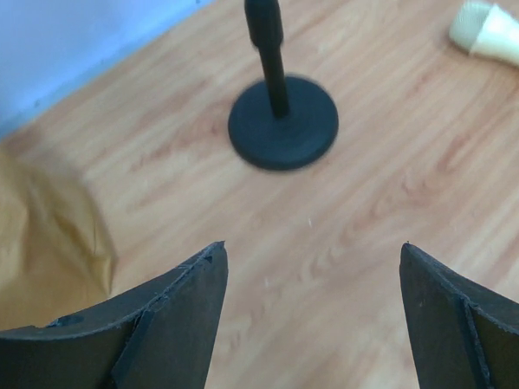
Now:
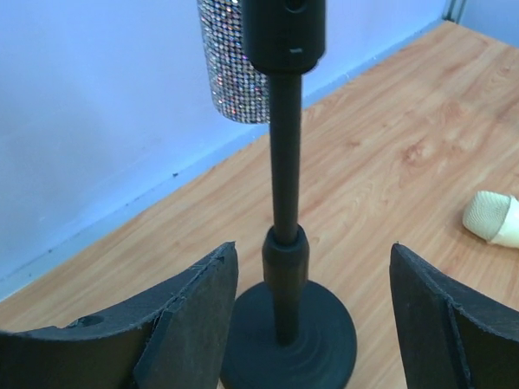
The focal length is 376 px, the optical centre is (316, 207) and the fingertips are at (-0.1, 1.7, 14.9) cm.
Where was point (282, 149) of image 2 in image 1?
out of view
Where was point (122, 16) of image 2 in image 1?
out of view
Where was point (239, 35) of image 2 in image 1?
out of view
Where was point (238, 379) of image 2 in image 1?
[243, 139]
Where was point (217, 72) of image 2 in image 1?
out of view
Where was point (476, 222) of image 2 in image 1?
[459, 32]
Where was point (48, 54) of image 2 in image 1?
out of view
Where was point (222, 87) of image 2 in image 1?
out of view
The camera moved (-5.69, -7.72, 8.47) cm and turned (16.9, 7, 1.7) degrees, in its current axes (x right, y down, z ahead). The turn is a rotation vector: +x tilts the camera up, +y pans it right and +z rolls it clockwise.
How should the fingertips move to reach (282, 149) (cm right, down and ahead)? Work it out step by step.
Match in image 1: out of view, so can't triangulate
Estimated depth ~ 13.2 cm
Right of the camera = (x - centre x) * depth / focal length = (282 - 316) * 13.2 / 376 = -1.2 cm
Down from the camera = (y - centre y) * depth / focal length = (149 - 207) * 13.2 / 376 = -2.0 cm
Offset = (right, down, depth) - fingertips = (-1.2, -2.0, 13.2) - (-0.1, 1.7, 14.9) = (-1.1, -3.7, -1.7) cm
Would the fingertips close on that exact spot? no
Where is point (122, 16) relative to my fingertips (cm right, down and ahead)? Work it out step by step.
Match in image 1: out of view, so can't triangulate
Estimated depth ~ 29.3 cm
Right of the camera ~ -15.3 cm
Down from the camera ~ -15.1 cm
Offset = (right, down, depth) - fingertips = (-15.3, -15.1, 29.3) - (-0.1, 1.7, 14.9) = (-15.2, -16.8, 14.4) cm
Would the fingertips close on that exact spot? no
